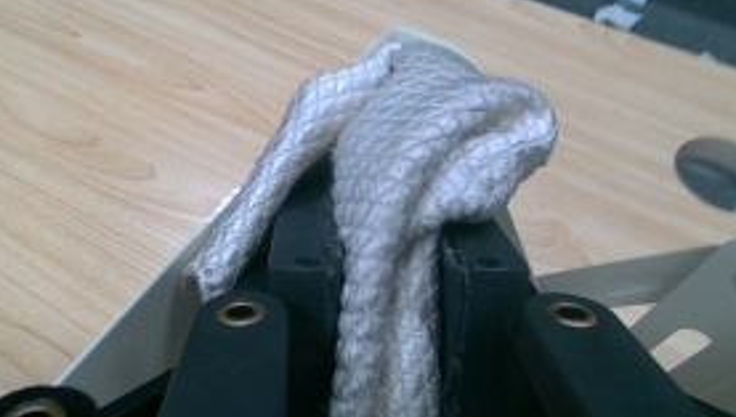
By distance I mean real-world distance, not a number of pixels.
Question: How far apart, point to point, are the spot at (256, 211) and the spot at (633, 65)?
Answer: Approx. 33.1 cm.

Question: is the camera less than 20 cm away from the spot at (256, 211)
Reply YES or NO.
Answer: YES.

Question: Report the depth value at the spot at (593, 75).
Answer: Approx. 34.8 cm.

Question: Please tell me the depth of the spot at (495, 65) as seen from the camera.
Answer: Approx. 35.1 cm.

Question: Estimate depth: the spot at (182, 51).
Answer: Approx. 34.5 cm.

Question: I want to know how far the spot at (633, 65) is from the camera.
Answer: Approx. 35.5 cm.

